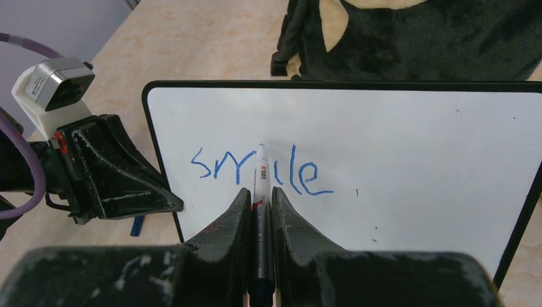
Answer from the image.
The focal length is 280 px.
farther from camera: point (96, 149) or point (268, 141)? Answer: point (96, 149)
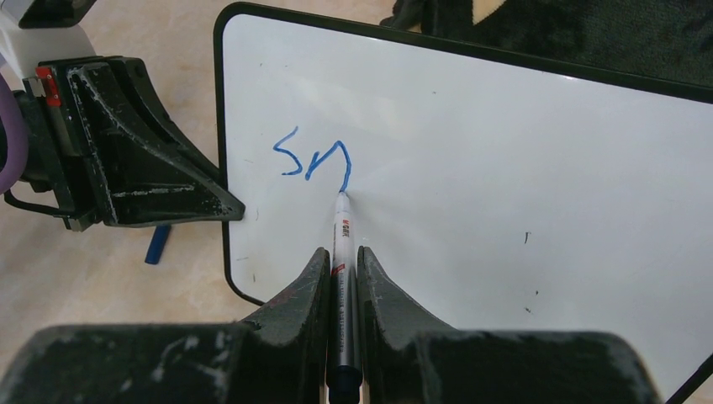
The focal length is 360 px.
farther from camera: point (575, 212) or point (335, 261)? Answer: point (575, 212)
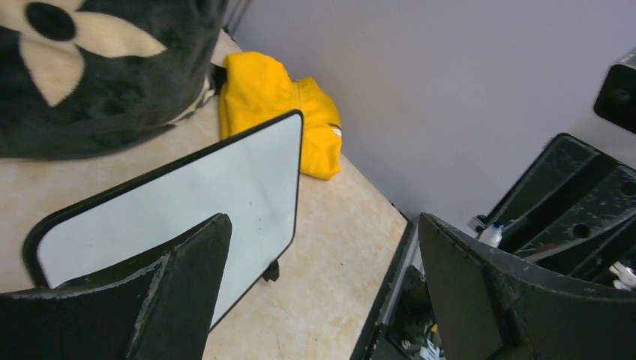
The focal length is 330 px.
farther from camera: point (147, 22) or point (446, 49)? Answer: point (446, 49)
